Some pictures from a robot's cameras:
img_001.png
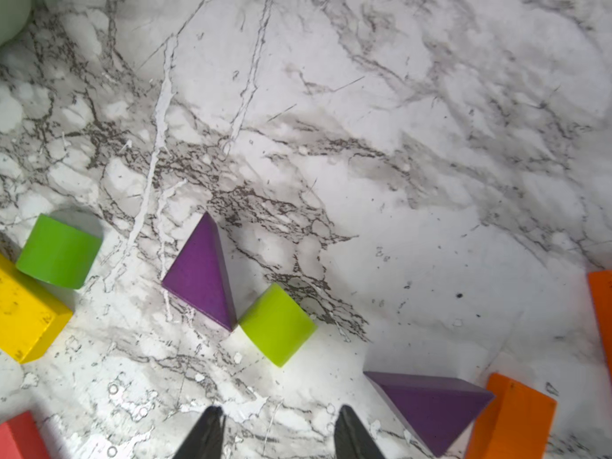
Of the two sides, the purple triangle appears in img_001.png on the right.
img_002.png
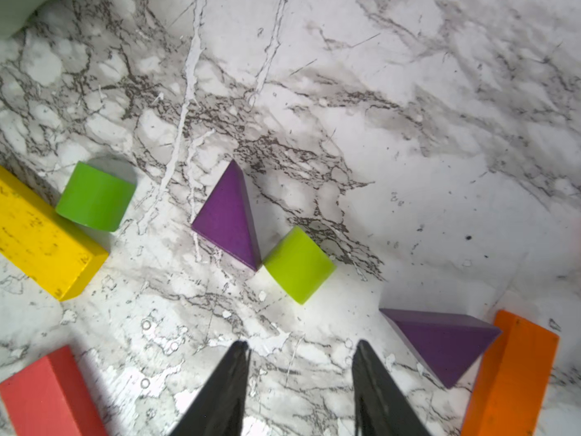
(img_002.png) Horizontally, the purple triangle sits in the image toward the right.
